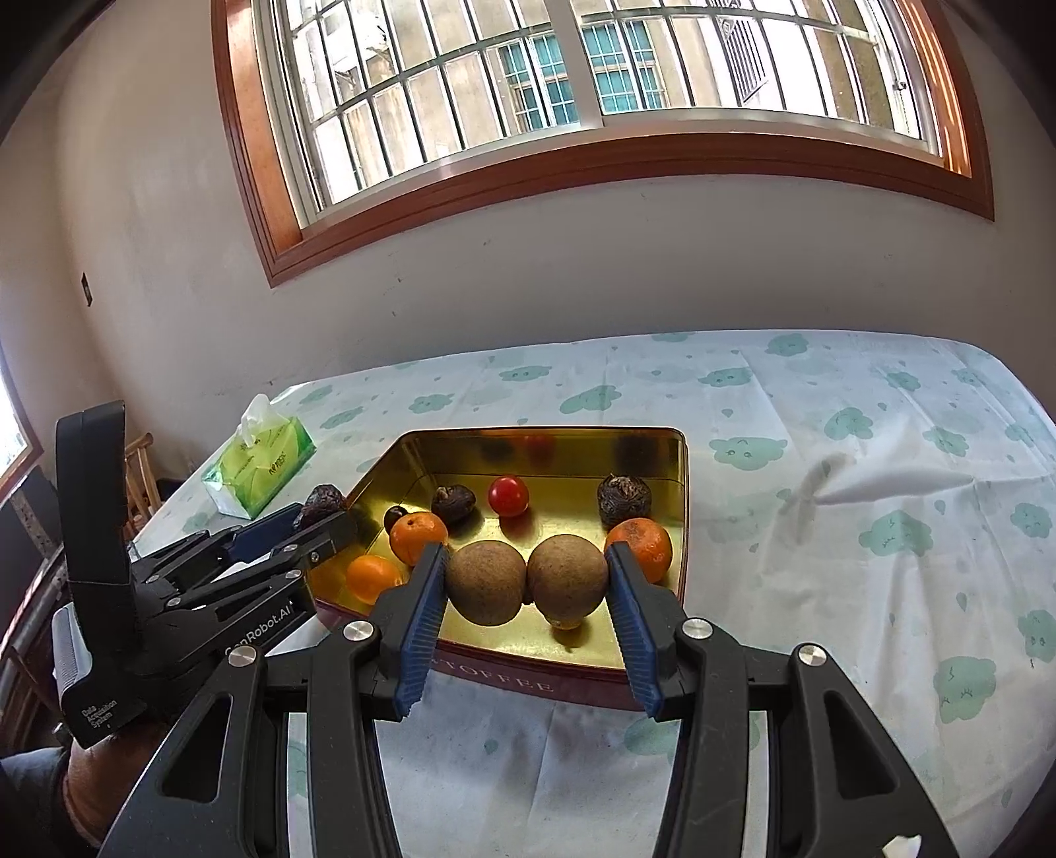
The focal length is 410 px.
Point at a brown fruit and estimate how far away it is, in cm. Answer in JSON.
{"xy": [566, 567], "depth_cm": 10.4}
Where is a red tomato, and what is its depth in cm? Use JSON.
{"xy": [507, 495], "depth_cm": 29.0}
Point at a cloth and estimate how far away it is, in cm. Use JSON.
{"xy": [874, 490], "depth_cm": 22.1}
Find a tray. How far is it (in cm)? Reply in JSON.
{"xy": [562, 462], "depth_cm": 31.6}
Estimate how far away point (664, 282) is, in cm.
56.9
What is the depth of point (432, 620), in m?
0.091
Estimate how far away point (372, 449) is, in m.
0.440
